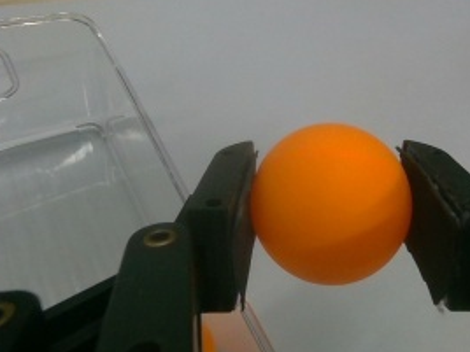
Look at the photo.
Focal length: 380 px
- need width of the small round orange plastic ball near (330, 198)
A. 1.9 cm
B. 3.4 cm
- B
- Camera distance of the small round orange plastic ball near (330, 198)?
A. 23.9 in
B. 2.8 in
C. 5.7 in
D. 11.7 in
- B
